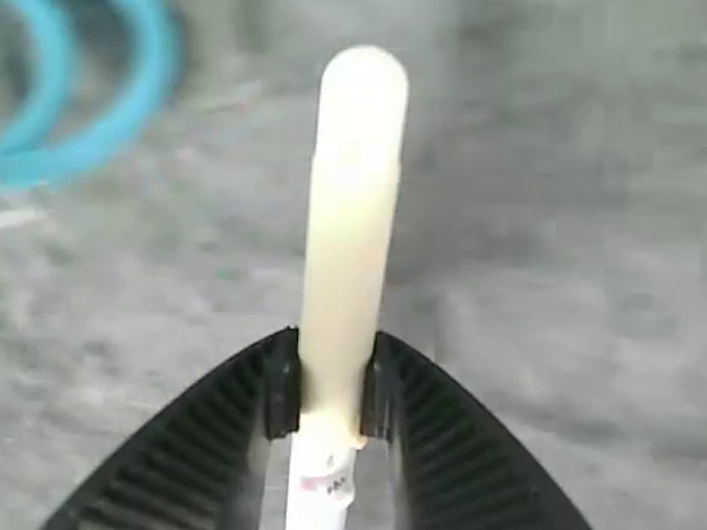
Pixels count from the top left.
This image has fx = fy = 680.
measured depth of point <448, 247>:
0.141 m
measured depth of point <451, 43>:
0.120 m
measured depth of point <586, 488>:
0.171 m
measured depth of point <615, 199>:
0.133 m
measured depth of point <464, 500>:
0.091 m
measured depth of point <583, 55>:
0.120 m
